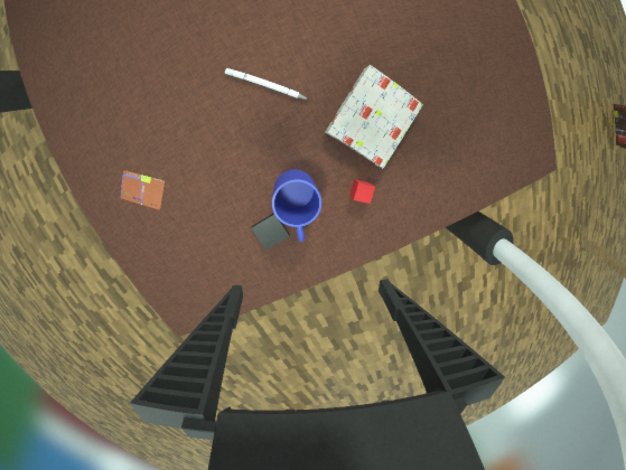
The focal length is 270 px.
the mug at (296, 200) range from camera (inches) = 16.9
camera range to the cube at (362, 191) (inches) = 16.1
the box at (374, 116) camera range (inches) = 14.4
distance from camera to the pen at (264, 83) (inches) = 13.6
depth reading for the spot at (102, 43) (inches) = 10.7
the tile at (270, 231) z distance from camera (inches) = 17.4
camera depth of the card at (142, 189) (inches) = 15.4
